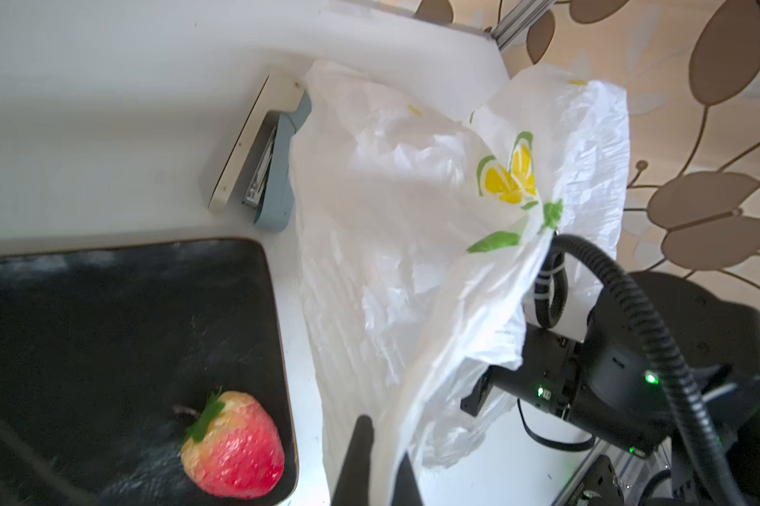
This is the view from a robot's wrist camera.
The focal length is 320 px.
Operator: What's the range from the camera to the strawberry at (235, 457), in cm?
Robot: 20.7 centimeters
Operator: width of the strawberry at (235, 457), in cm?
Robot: 7.2 centimeters
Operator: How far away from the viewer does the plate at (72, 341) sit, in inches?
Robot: 8.2 inches
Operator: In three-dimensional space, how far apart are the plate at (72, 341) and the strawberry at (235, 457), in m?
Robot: 0.129 meters
